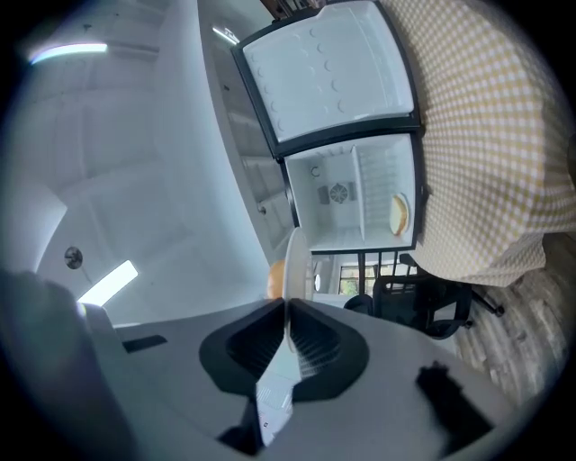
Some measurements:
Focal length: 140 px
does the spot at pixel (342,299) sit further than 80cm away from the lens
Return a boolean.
True
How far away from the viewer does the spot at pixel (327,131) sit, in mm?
317mm.
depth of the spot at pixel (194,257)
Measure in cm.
222.1cm.
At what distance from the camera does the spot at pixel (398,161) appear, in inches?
15.9in.
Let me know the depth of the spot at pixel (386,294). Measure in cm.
50.4cm.
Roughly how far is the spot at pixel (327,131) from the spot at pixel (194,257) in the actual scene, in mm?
2774mm.
